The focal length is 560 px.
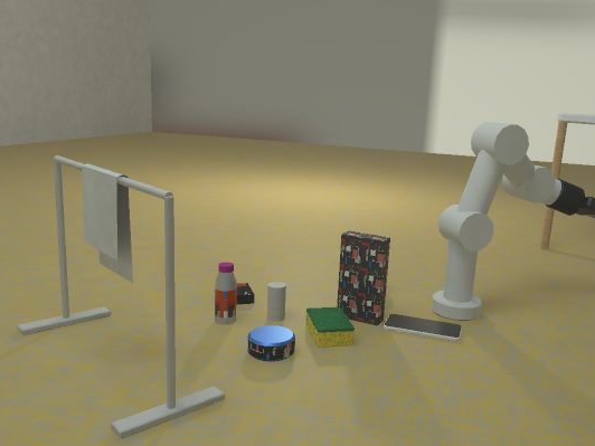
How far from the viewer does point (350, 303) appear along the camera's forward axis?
3.851 feet

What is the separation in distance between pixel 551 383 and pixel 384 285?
37.5 cm

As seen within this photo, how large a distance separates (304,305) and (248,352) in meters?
0.274

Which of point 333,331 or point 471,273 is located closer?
point 333,331

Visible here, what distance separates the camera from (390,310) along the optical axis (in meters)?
1.243

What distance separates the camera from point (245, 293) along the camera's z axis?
4.126ft

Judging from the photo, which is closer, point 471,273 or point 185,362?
point 185,362

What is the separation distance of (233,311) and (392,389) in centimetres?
38.4

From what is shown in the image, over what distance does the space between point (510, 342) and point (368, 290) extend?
0.306 meters

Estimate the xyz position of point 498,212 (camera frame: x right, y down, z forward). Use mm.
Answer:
(912, -44, 2461)

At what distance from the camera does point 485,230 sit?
45.74 inches

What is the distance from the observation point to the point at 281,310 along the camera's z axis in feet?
3.805

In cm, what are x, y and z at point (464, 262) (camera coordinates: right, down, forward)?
(36.4, 8.6, 118.5)

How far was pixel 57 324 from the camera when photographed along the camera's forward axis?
1.102 m

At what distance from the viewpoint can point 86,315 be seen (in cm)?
113.6

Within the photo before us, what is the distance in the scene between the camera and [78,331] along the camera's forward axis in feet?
3.580

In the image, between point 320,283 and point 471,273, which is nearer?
point 471,273
